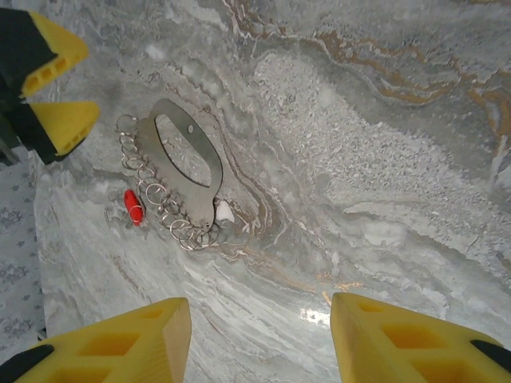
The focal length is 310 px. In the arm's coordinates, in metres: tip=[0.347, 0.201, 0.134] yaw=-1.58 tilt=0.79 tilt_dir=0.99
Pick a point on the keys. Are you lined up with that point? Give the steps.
Keys: pixel (133, 207)
Going straight down, the gripper lands at: (388, 241)
Error right in the image ≈ -0.272 m
Error up in the image ≈ 0.008 m
Image right, in the arm's axes = (cos(yaw), sin(yaw)) = (cos(-1.58), sin(-1.58)) = (-0.009, -1.000)
Image up, in the arm's axes = (-sin(yaw), cos(yaw)) = (1.000, -0.009)
Move = error right · image right + error up · image up = -0.272 · (-0.009, -1.000) + 0.008 · (1.000, -0.009) = (0.010, 0.272) m
New position = tip + move = (0.347, 0.201) + (0.010, 0.272) = (0.357, 0.473) m
Distance to move = √(0.010² + 0.272²) = 0.272 m
Lined up (within 0.02 m)? 0.272 ≥ 0.02, so no
